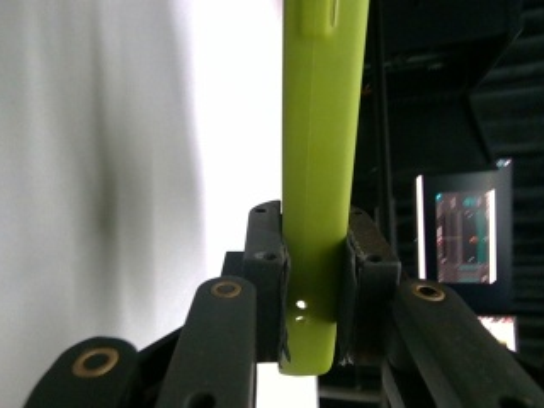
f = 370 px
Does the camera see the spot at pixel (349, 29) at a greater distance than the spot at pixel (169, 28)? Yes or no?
No.
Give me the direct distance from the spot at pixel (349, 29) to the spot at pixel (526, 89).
224.3 centimeters.
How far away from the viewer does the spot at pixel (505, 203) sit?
159.9 centimeters.
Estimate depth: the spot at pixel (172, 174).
17.8 centimeters.
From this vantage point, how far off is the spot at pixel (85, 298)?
12.3 centimeters.
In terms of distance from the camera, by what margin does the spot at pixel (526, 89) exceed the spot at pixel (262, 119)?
153.9 centimeters.
